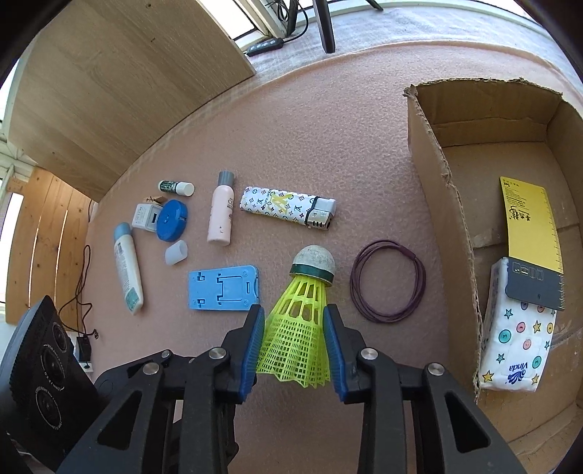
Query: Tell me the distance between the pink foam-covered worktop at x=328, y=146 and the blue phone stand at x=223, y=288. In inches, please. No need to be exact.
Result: Estimated: 6 inches.
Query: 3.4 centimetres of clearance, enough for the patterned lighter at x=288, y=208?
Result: yes
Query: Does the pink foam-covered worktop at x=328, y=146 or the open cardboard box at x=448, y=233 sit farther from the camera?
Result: The pink foam-covered worktop is further away.
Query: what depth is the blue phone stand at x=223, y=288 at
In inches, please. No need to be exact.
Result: 7 inches.
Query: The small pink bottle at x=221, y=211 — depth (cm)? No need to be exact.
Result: 19 centimetres from the camera.
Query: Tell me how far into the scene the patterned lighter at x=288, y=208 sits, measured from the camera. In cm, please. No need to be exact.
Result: I'd estimate 17 centimetres.
